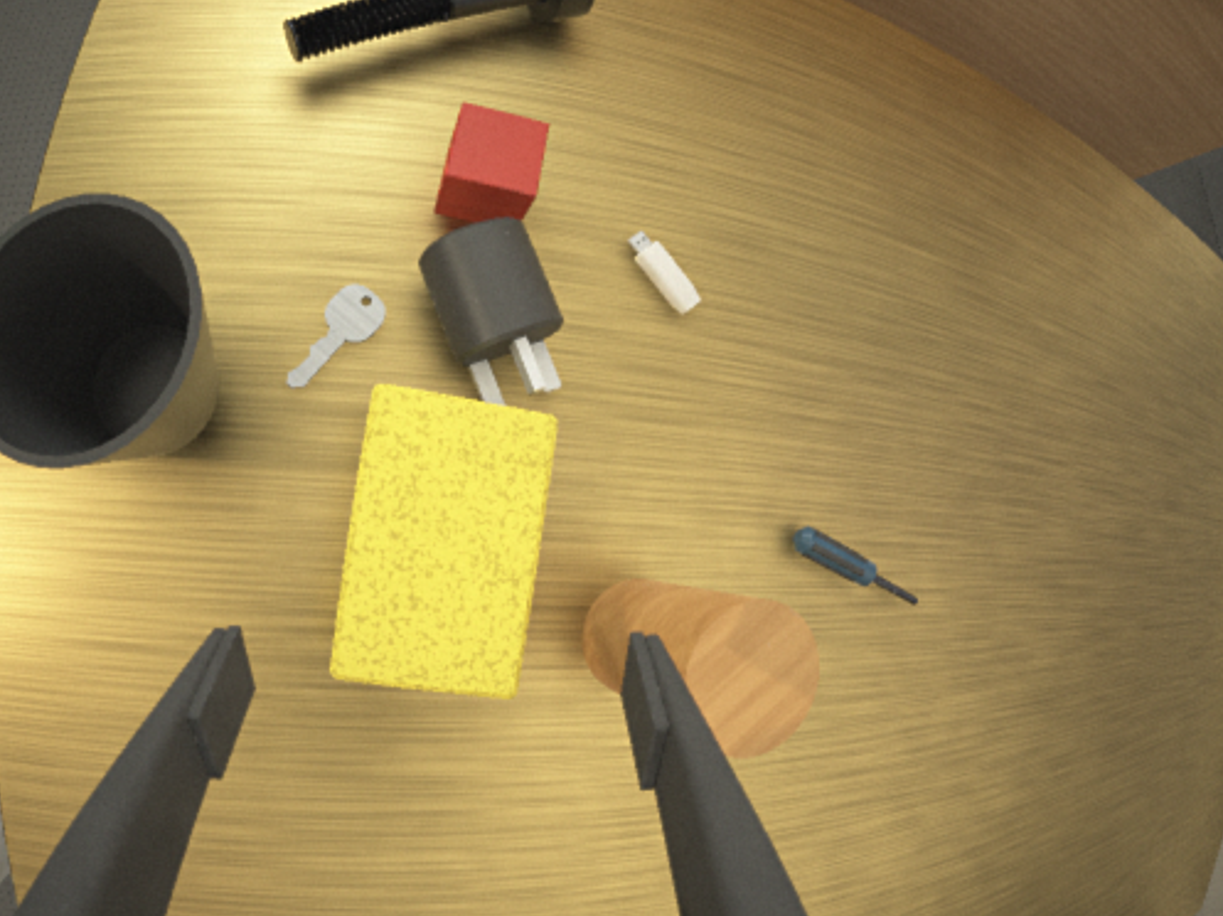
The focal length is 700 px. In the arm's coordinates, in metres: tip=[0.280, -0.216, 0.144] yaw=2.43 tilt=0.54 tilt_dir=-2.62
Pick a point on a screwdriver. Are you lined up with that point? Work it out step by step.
Screwdriver: at (842, 562)
Going straight down, the gripper lands at: (400, 609)
Offset right in the picture: about 0.181 m
Offset up in the picture: about 0.012 m
Picture right, in the arm's axes = (cos(yaw), sin(yaw)) = (cos(2.43), sin(2.43)) = (-0.757, 0.653)
Picture up, in the arm's axes = (-sin(yaw), cos(yaw)) = (-0.653, -0.757)
Move = offset right * picture right + offset up * picture up = 0.181 * (-0.757, 0.653) + 0.012 * (-0.653, -0.757) = (-0.145, 0.109) m
New position = tip + move = (0.280, -0.216) + (-0.145, 0.109) = (0.135, -0.107) m
Distance to move = sqrt((-0.145)^2 + 0.109^2) = 0.181 m
Lined up (within 0.02 m)? 0.181 >= 0.02, so no
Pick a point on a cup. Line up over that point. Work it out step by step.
Cup: at (84, 338)
Going straight down, the gripper lands at: (400, 609)
Offset right in the picture: about -0.109 m
Offset up in the picture: about 0.086 m
Picture right, in the arm's axes = (cos(yaw), sin(yaw)) = (cos(2.43), sin(2.43)) = (-0.757, 0.653)
Picture up, in the arm's axes = (-sin(yaw), cos(yaw)) = (-0.653, -0.757)
Move = offset right * picture right + offset up * picture up = -0.109 * (-0.757, 0.653) + 0.086 * (-0.653, -0.757) = (0.026, -0.136) m
New position = tip + move = (0.280, -0.216) + (0.026, -0.136) = (0.306, -0.352) m
Distance to move = sqrt(0.026^2 + (-0.136)^2) = 0.138 m
Lined up to begin with (within 0.02 m)? 0.138 >= 0.02, so no
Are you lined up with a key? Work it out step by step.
Key: at (343, 328)
Going straight down, the gripper lands at: (400, 609)
Offset right in the picture: about -0.020 m
Offset up in the picture: about 0.094 m
Picture right, in the arm's axes = (cos(yaw), sin(yaw)) = (cos(2.43), sin(2.43)) = (-0.757, 0.653)
Picture up, in the arm's axes = (-sin(yaw), cos(yaw)) = (-0.653, -0.757)
Move = offset right * picture right + offset up * picture up = -0.020 * (-0.757, 0.653) + 0.094 * (-0.653, -0.757) = (-0.046, -0.084) m
New position = tip + move = (0.280, -0.216) + (-0.046, -0.084) = (0.234, -0.300) m
Distance to move = sqrt((-0.046)^2 + (-0.084)^2) = 0.096 m
Lined up (within 0.02 m)? 0.096 >= 0.02, so no
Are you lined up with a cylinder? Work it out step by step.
Cylinder: at (717, 656)
Going straight down, the gripper lands at: (400, 609)
Offset right in the picture: about 0.079 m
Offset up in the picture: about -0.009 m
Picture right, in the arm's axes = (cos(yaw), sin(yaw)) = (cos(2.43), sin(2.43)) = (-0.757, 0.653)
Picture up, in the arm's axes = (-sin(yaw), cos(yaw)) = (-0.653, -0.757)
Move = offset right * picture right + offset up * picture up = 0.079 * (-0.757, 0.653) + (-0.009) * (-0.653, -0.757) = (-0.054, 0.058) m
New position = tip + move = (0.280, -0.216) + (-0.054, 0.058) = (0.226, -0.158) m
Distance to move = sqrt((-0.054)^2 + 0.058^2) = 0.079 m
Lined up (within 0.02 m)? 0.079 >= 0.02, so no
